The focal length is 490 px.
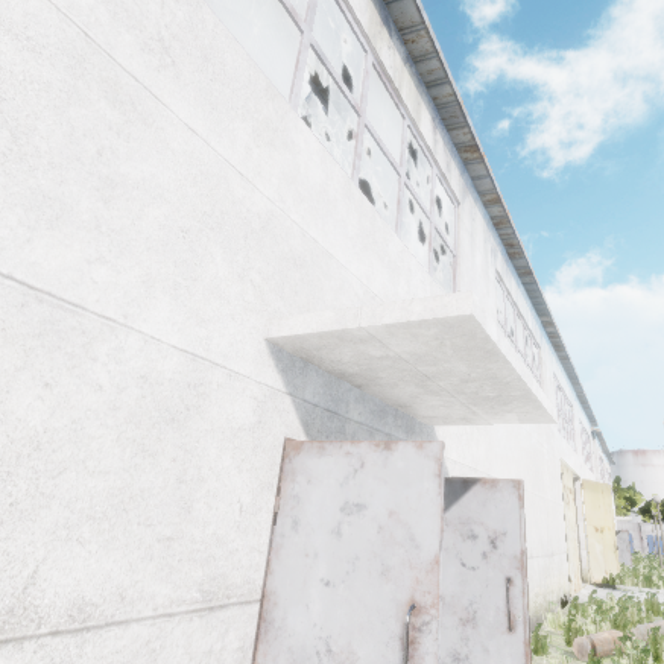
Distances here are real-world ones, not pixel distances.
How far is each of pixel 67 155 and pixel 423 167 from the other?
303 inches

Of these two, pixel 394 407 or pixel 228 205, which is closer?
pixel 228 205

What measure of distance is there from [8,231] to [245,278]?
1423 millimetres

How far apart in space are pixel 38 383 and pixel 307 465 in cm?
174

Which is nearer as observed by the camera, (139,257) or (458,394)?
(139,257)

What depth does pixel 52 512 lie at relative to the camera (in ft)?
7.34

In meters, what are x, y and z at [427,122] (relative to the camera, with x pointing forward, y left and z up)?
(7.14, -1.48, 3.21)

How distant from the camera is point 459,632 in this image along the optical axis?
4605 millimetres

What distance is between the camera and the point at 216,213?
3.20 meters

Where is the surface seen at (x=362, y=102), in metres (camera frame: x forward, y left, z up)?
(5.37, -0.36, 2.61)

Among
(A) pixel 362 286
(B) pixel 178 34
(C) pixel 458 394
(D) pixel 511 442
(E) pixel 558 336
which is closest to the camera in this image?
(B) pixel 178 34

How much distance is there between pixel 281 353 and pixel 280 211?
1090mm

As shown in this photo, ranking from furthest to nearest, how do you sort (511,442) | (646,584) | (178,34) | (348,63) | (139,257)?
1. (646,584)
2. (511,442)
3. (348,63)
4. (178,34)
5. (139,257)

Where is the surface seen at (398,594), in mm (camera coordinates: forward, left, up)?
(2790, -393, -1471)

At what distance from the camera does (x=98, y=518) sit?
7.87 ft

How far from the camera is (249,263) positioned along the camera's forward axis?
135 inches

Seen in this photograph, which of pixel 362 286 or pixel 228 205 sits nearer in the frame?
pixel 228 205

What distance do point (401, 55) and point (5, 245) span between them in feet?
19.7

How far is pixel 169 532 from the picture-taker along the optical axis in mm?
2710

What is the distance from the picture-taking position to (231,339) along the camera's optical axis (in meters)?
3.21

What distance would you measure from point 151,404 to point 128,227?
0.93 metres

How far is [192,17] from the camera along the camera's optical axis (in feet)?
10.4

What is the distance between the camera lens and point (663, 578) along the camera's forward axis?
19.1 metres
